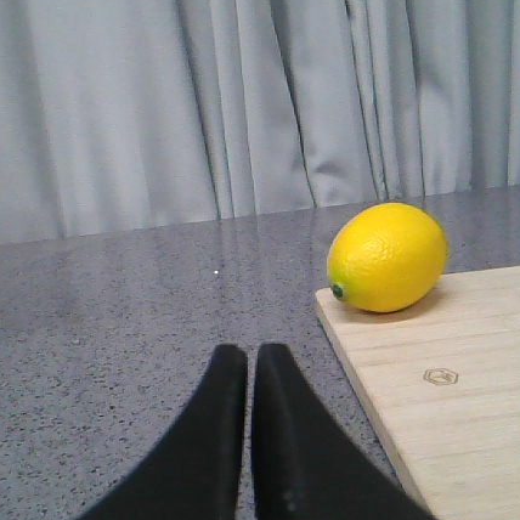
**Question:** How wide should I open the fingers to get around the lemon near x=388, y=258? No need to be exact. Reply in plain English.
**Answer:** To grasp the lemon near x=388, y=258, the gripper must open about 69 mm.

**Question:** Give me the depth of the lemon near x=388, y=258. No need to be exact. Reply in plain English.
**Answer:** The range from the camera to the lemon near x=388, y=258 is 358 mm.

